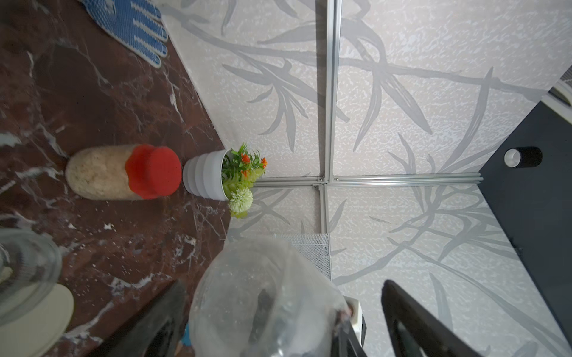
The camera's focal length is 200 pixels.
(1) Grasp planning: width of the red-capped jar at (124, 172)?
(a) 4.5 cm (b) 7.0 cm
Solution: (b)
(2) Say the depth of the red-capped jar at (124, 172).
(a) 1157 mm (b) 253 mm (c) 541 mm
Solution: (b)
